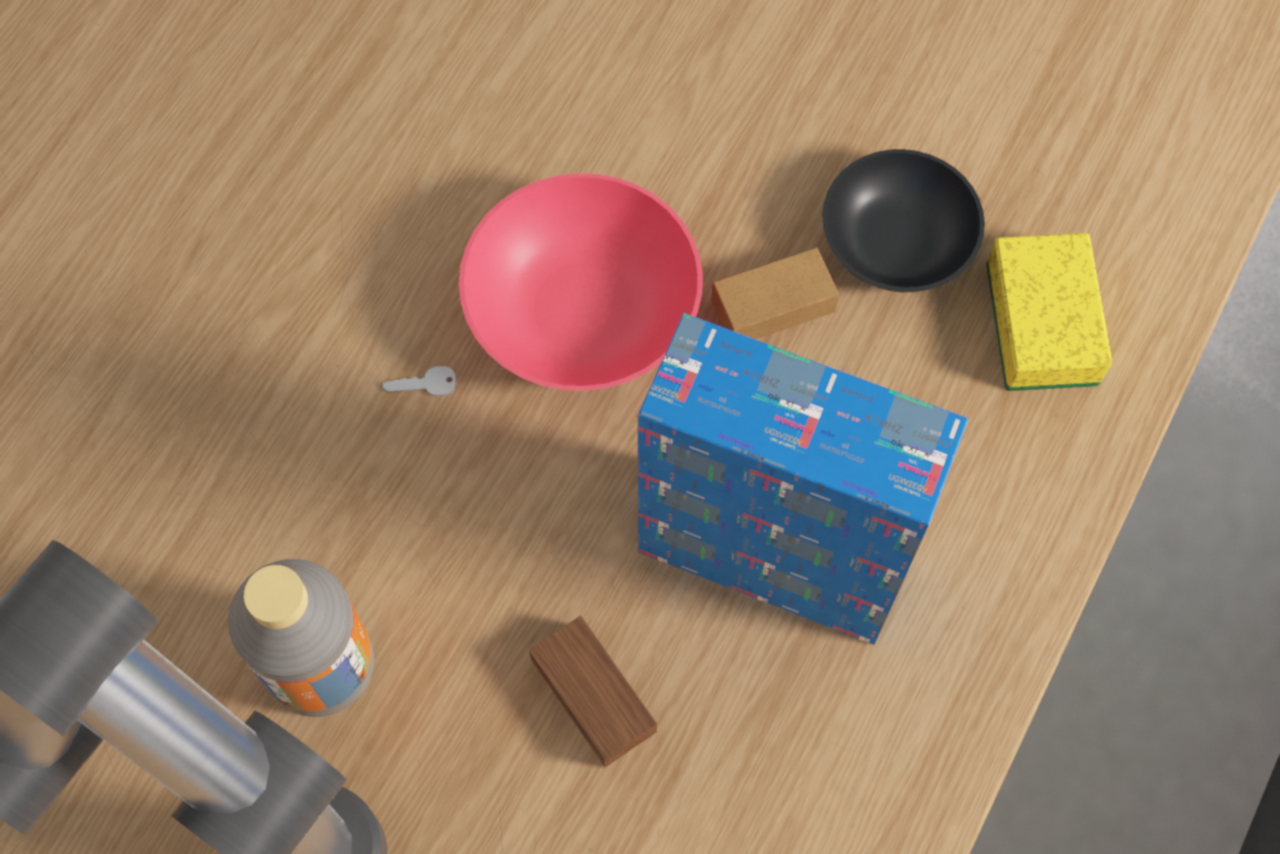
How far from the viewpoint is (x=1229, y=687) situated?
68.40 inches

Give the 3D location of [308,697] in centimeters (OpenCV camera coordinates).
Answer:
(-18.2, 14.9, 97.4)

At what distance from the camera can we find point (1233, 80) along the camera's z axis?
1.179 metres

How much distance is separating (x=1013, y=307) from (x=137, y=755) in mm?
586

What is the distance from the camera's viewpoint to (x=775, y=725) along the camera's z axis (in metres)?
1.014

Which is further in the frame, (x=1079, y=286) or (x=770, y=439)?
(x=1079, y=286)

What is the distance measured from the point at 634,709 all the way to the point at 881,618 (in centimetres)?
14.7

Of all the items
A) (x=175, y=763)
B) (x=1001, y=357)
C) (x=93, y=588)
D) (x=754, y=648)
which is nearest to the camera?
(x=93, y=588)

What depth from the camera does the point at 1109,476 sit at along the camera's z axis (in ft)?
3.518

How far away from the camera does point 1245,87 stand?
1.177m

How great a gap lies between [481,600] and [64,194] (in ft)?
1.281

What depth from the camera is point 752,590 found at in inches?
40.59

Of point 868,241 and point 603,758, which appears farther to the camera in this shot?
point 868,241

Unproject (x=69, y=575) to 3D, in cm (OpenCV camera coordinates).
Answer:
(-23.0, 6.0, 71.6)

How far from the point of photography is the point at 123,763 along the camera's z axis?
100.6 cm

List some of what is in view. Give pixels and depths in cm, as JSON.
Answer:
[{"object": "bottle", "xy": [301, 637], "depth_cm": 91.9}, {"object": "block", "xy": [593, 691], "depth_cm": 99.9}]

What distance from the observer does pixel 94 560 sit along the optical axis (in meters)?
1.052

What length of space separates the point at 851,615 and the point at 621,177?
335 millimetres
